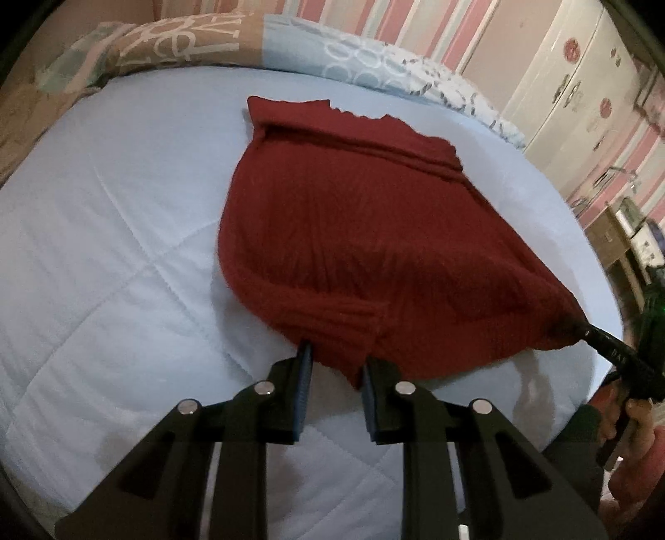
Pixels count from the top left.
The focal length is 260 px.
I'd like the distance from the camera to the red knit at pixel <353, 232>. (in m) 0.232 m
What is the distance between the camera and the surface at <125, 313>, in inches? 5.9 in
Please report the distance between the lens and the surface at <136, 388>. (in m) 0.127 m
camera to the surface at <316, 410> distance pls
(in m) 0.164 m
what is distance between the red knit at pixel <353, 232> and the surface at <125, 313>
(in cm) 21.1 cm
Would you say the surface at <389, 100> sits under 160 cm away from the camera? yes
